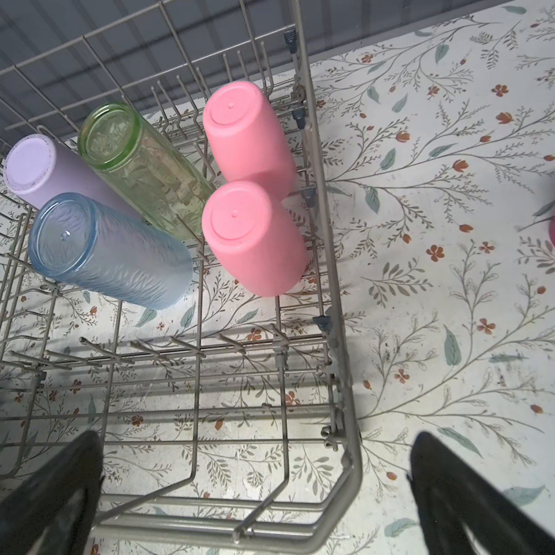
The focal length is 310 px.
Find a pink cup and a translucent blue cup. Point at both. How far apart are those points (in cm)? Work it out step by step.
Pink cup: pixel (243, 130), depth: about 26.8 cm
Translucent blue cup: pixel (95, 249), depth: about 23.8 cm
Difference across the image: about 14.8 cm
Depth difference = 26.8 - 23.8 = 3.0 cm
Straight-line distance = sqrt(difference across the image^2 + depth difference^2) = sqrt(14.8^2 + 3.0^2) = 15.1 cm
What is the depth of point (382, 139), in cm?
39.3
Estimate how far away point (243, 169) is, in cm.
29.8
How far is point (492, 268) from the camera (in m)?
0.302
